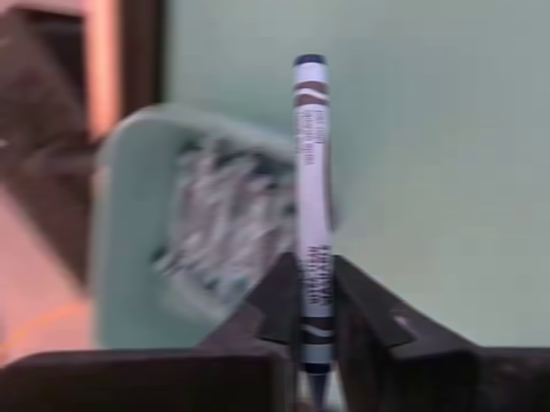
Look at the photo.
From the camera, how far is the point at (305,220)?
~94 mm.

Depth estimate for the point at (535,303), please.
~193 mm.

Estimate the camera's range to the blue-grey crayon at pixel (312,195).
~93 mm.

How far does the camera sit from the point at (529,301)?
~193 mm.

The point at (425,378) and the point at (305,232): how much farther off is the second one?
~50 mm.

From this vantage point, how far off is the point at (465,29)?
~155 mm.

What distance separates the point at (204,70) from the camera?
~186 mm.

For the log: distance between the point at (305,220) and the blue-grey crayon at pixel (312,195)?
~7 mm.

